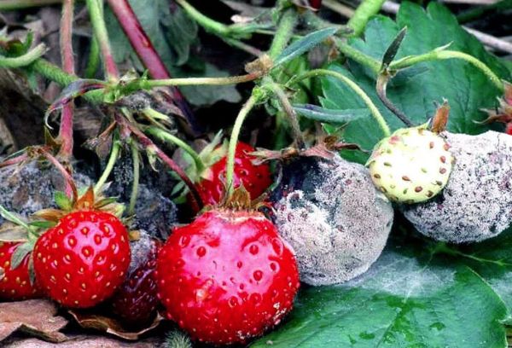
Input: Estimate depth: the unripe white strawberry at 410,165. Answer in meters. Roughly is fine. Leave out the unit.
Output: 0.32
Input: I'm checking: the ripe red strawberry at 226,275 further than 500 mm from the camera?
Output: No
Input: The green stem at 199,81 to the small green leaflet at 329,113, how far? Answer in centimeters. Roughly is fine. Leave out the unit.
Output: 4
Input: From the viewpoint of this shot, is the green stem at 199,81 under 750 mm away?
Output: Yes
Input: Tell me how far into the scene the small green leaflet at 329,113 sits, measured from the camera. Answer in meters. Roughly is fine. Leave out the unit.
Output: 0.34
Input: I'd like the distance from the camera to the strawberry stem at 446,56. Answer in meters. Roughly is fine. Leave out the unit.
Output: 0.35
